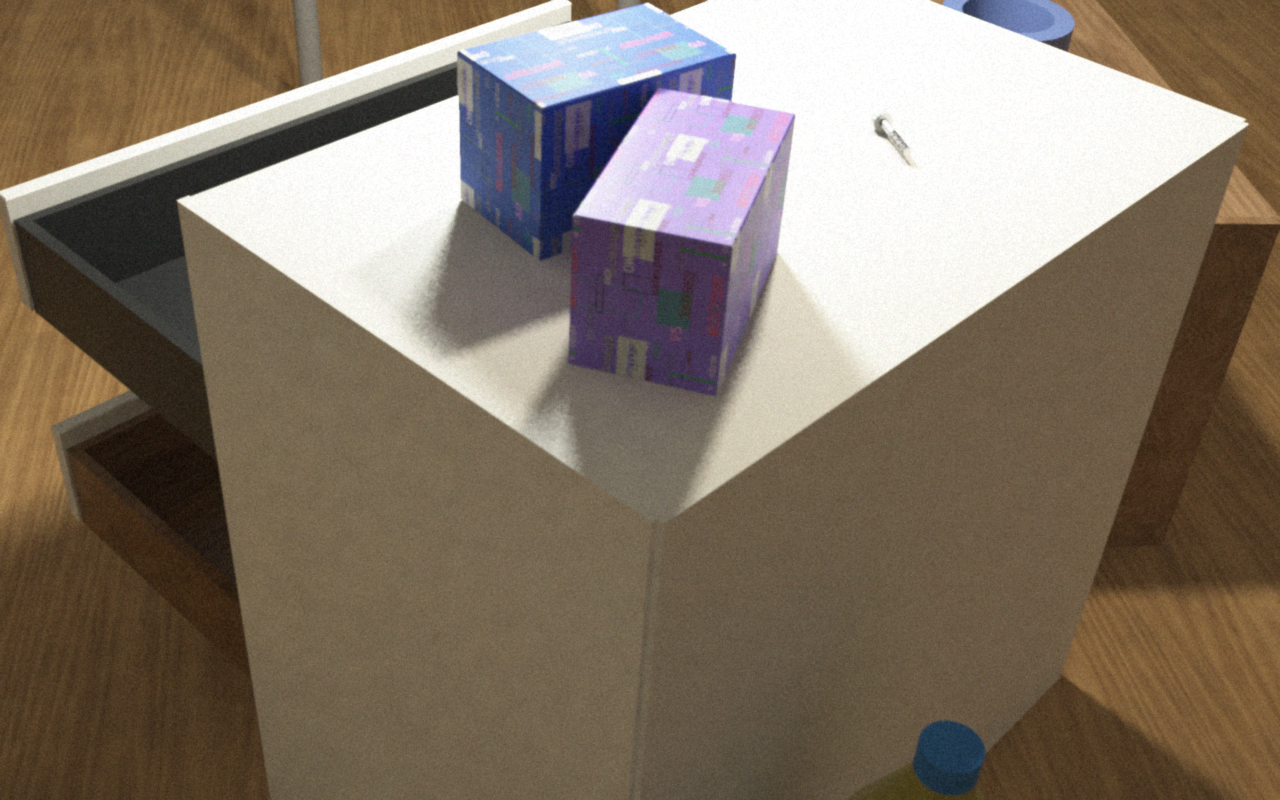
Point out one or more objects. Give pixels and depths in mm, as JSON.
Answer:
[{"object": "box", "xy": [568, 112], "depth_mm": 639}]

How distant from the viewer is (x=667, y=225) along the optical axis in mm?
567

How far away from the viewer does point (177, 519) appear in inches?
41.51

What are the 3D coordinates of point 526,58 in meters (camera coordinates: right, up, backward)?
(-0.052, 0.156, -0.667)

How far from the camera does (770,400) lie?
0.60 meters

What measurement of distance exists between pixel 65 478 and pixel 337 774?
0.32m

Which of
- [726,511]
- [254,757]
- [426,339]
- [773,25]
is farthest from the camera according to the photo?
[254,757]

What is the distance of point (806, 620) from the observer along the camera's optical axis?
0.69 m

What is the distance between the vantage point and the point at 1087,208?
746 millimetres

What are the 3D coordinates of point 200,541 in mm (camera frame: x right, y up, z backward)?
(-312, -100, -1038)

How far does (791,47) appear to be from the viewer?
883mm

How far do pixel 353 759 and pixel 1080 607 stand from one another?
1.759ft

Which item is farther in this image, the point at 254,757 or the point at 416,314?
the point at 254,757

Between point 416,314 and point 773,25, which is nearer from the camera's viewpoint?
point 416,314

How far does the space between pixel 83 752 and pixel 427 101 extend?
1.724ft

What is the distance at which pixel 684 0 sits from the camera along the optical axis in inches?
83.68

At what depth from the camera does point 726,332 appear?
1.934ft

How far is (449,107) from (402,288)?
0.18 metres
